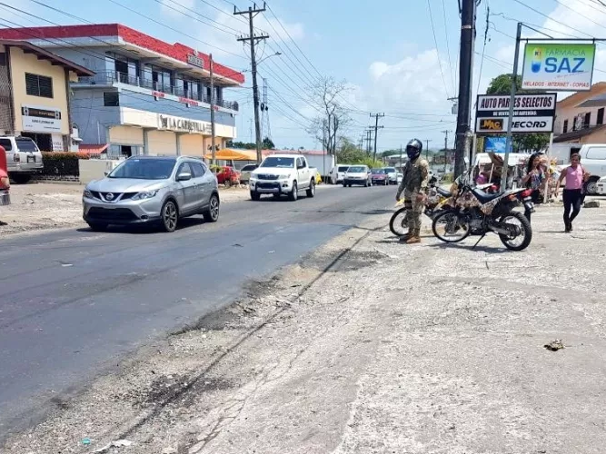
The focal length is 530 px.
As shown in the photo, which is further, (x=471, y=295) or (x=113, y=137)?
(x=113, y=137)

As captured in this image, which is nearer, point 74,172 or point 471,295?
point 471,295

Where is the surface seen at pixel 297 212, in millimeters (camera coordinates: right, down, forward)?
(-175, -484, 17003)

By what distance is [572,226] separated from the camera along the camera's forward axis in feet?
40.7

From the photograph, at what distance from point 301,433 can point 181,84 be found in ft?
193

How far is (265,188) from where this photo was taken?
71.3 feet

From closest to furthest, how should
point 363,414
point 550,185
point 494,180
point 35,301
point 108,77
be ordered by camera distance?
point 363,414
point 35,301
point 494,180
point 550,185
point 108,77

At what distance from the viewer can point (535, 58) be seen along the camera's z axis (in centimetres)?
1790

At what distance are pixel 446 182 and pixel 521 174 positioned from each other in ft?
76.9

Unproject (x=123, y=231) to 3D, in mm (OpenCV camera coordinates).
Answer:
(-3875, 88, 11380)

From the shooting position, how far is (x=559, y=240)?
402 inches

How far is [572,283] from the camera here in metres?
6.53

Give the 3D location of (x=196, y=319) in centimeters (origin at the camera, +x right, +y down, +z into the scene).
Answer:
(-111, 96, 551)

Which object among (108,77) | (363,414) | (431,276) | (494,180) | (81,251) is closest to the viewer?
(363,414)

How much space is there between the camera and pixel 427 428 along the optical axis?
3086 mm

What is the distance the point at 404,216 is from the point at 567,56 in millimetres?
11352

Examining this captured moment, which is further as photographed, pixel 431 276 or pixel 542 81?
pixel 542 81

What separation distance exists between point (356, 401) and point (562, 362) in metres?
1.69

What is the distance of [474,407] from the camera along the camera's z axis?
330cm

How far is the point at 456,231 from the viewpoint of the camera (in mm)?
9999

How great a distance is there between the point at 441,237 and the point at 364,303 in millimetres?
4375

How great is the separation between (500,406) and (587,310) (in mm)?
2624

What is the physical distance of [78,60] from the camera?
46.5 metres
